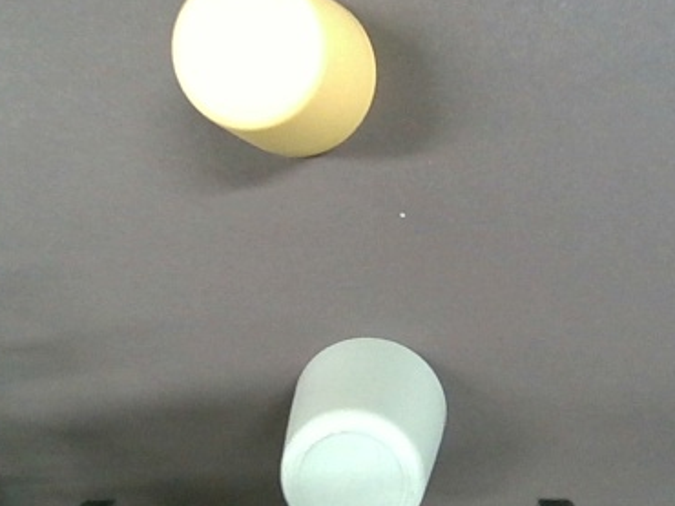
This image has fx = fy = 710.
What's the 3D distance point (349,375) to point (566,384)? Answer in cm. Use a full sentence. The segment joining point (349,375) and point (566,384) has a length of 11 centimeters.
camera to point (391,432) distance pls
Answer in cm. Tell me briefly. From the lens, point (391,432) is about 27 centimeters away.
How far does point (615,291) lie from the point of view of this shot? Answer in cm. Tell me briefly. By my estimate, point (615,291) is 33 centimeters from the camera.
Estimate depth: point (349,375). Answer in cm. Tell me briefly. From the lens, point (349,375) is about 31 centimeters away.
